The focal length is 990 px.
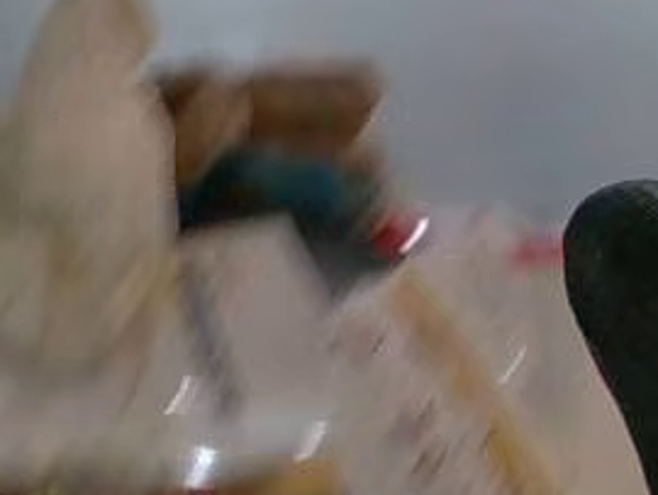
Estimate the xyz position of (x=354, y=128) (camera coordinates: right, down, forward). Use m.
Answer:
(0.008, -0.041, 0.343)

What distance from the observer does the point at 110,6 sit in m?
0.264

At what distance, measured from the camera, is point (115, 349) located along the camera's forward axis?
256 millimetres

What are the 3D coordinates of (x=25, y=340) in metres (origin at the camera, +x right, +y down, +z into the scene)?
(-0.079, 0.024, 0.252)

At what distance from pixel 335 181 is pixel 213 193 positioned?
0.038 metres

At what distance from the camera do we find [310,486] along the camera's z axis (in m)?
0.215

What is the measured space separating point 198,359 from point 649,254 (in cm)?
18.0

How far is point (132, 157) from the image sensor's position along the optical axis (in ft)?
0.867

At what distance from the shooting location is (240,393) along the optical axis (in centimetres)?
25.2

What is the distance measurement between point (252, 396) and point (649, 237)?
0.169 meters

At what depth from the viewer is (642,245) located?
0.095 metres

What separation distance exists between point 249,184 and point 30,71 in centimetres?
7.5

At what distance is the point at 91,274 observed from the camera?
0.259 meters

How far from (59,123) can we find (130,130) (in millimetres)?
21

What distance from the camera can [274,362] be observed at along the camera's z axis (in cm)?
26.2

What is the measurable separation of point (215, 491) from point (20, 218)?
0.101 m

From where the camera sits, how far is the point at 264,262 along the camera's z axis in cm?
28.9

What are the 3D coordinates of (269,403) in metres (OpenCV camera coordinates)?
(-0.016, 0.038, 0.250)
